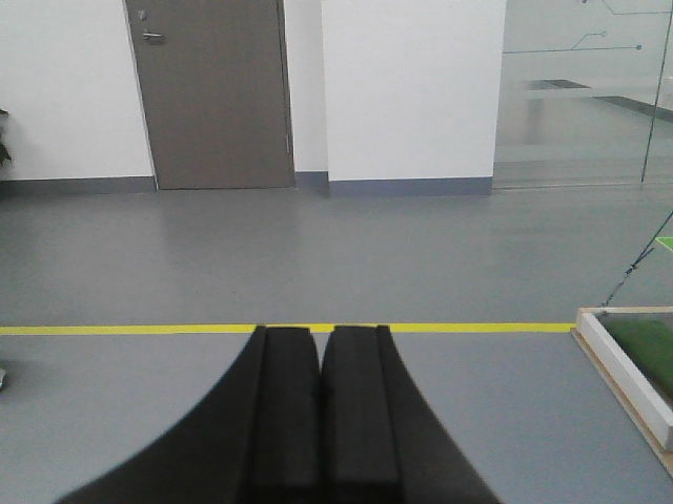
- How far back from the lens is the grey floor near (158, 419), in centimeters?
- That's 142 centimeters.
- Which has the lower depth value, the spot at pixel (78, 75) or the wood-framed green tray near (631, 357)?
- That's the wood-framed green tray near (631, 357).
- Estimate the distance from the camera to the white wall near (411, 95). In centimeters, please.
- 288 centimeters or so.
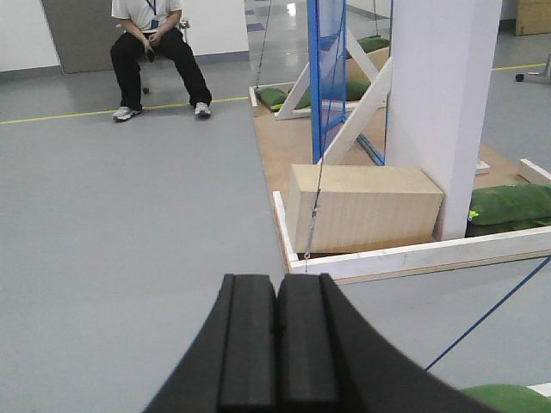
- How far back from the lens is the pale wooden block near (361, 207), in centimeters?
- That's 143 centimeters.
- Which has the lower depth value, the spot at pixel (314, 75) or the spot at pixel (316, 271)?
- That's the spot at pixel (316, 271).
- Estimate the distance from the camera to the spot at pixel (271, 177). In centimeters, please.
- 221 centimeters or so.
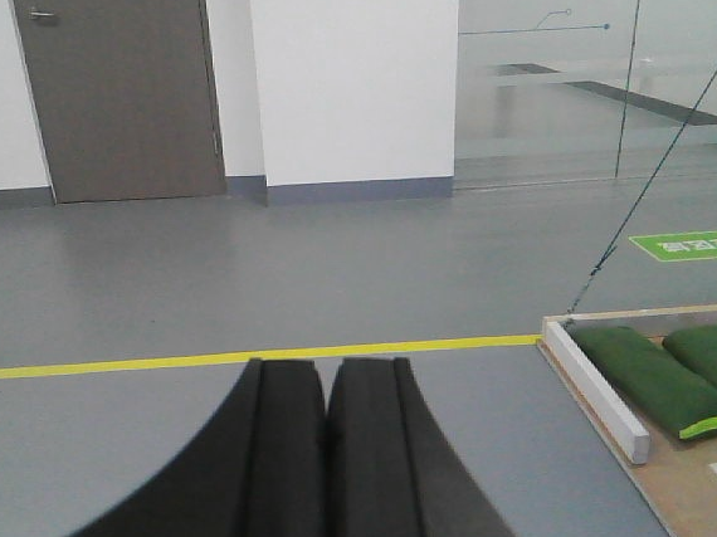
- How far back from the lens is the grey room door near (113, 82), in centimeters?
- That's 305 centimeters.
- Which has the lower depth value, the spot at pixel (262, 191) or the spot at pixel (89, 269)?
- That's the spot at pixel (89, 269).
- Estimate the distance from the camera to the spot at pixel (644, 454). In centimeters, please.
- 136 centimeters or so.
